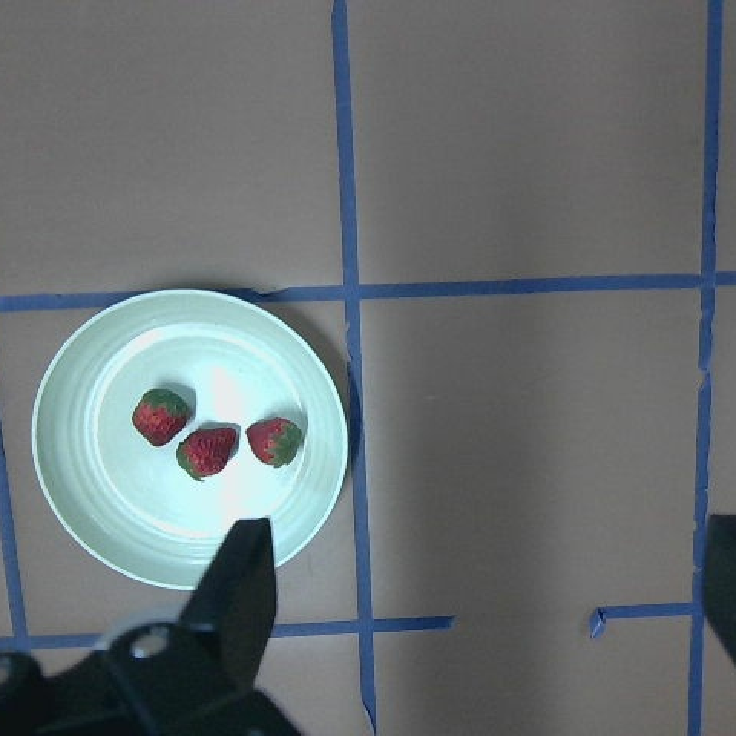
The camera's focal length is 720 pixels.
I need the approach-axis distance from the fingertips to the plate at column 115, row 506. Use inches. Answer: 11.5 in.
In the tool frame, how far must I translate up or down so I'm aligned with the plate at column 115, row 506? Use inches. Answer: 4.6 in down.
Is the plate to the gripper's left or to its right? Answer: Left.
